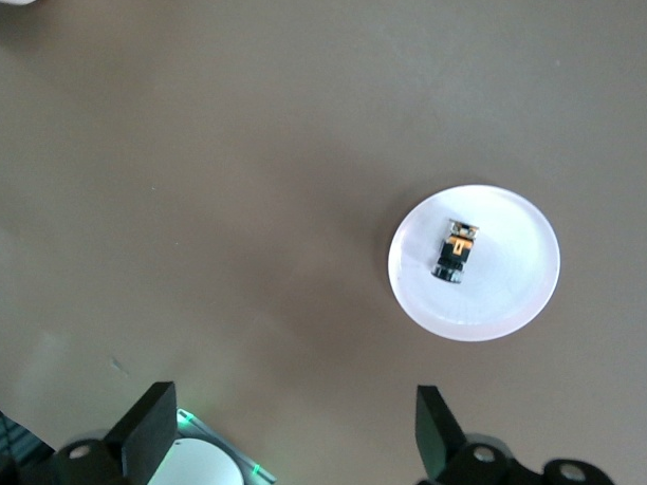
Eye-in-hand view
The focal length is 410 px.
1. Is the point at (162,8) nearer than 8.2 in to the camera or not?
No.
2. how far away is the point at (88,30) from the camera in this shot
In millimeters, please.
Around 506 mm.
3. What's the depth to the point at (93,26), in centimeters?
Around 50.4 cm.
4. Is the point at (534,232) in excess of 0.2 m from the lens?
Yes.
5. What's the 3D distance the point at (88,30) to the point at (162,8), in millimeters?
Around 106 mm.
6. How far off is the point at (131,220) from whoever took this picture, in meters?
Around 0.565 m.
